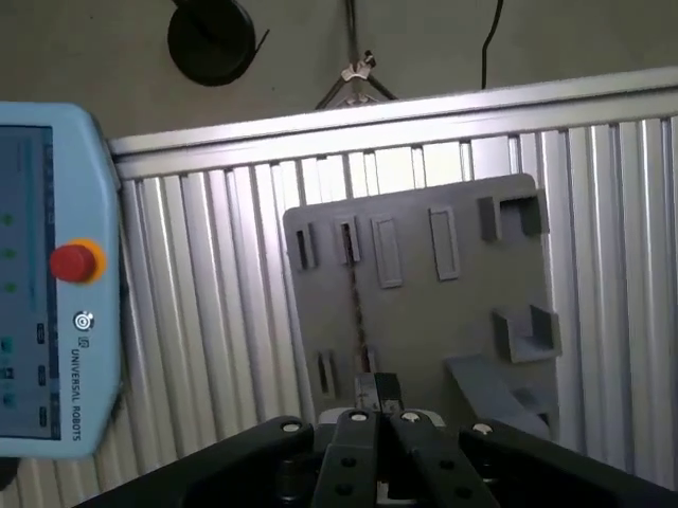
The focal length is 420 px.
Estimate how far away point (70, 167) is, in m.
0.325
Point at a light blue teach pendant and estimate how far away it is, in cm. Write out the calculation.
Position in the image: (42, 319)
Endpoints: (60, 104), (60, 457)
Size in the image = 457 - 104 = 353 px
Actual size ~ 29.0 cm
Distance from the camera = focal length * actual size / size in the image = 420 * 29.0 / 353 = 34.5 cm
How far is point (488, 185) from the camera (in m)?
0.336
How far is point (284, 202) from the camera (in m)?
0.353
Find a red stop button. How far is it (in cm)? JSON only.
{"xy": [77, 261], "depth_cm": 31.4}
